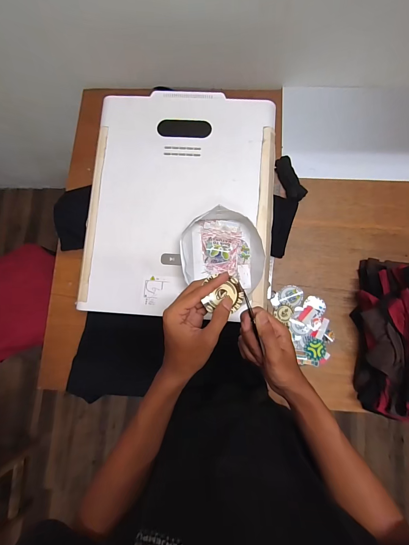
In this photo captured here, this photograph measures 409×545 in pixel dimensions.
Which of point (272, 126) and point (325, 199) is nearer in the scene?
point (272, 126)

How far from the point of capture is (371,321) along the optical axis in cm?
61.8

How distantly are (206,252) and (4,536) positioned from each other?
1492 mm

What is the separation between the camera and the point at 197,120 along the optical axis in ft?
1.998

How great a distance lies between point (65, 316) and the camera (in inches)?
28.45

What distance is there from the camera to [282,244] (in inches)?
28.62

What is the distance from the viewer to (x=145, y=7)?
44.95 inches

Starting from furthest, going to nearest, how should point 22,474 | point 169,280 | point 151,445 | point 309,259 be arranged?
1. point 22,474
2. point 309,259
3. point 169,280
4. point 151,445

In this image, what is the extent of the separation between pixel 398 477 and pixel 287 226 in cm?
149.1

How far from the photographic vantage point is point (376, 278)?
634 mm

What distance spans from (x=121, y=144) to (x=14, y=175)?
1.657 meters

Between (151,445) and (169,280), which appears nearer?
(151,445)

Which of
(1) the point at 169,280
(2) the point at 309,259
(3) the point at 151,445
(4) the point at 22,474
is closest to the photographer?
(3) the point at 151,445

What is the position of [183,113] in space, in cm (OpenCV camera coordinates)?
(-4.8, -36.4, 61.3)

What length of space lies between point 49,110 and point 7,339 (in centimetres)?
156.4

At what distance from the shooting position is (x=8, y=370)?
1.435m

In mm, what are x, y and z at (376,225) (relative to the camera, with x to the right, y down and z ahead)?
(462, -127, 714)

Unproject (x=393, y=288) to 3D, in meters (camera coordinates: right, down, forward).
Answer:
(0.424, 0.035, 0.596)

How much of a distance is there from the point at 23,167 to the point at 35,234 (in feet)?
1.637

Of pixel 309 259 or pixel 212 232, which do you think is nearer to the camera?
pixel 212 232

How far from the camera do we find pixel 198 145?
599 millimetres

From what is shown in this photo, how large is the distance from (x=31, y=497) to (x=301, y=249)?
178.2 cm

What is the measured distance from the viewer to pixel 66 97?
1.782m
